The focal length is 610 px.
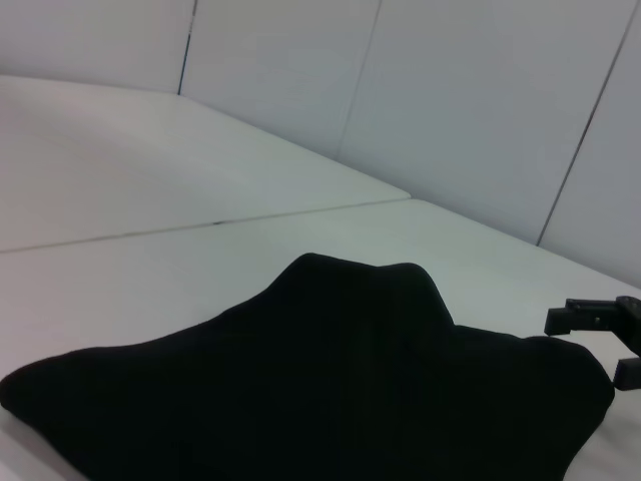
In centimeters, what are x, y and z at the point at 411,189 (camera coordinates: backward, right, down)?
(-100.8, 16.1, -9.0)

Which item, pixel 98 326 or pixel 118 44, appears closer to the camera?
pixel 98 326

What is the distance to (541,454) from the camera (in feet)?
1.22

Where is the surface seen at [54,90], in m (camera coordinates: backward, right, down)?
(-0.957, -0.402, -0.239)

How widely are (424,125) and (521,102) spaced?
15.1cm

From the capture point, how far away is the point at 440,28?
0.94 metres

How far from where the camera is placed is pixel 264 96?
112.4 cm

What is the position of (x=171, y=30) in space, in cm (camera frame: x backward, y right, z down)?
(-114.8, -26.5, -40.0)

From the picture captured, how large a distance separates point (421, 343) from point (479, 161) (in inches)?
22.02

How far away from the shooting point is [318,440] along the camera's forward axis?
324 mm

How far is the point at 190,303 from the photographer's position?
1.462 feet

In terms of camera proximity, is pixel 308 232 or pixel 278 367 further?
pixel 308 232

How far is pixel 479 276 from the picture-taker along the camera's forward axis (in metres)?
0.69

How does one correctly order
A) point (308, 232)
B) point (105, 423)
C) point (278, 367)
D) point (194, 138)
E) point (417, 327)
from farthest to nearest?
point (194, 138) → point (308, 232) → point (417, 327) → point (278, 367) → point (105, 423)

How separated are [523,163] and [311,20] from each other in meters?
0.43

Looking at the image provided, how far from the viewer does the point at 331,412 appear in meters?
0.35

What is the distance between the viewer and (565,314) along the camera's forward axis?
0.48 metres

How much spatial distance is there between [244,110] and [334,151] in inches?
8.07

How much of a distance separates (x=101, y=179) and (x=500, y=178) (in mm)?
584

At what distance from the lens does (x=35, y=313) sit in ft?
1.24

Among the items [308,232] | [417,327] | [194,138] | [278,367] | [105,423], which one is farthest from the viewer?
[194,138]

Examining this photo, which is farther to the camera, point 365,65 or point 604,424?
point 365,65

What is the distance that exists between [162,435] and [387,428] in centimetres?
12.8
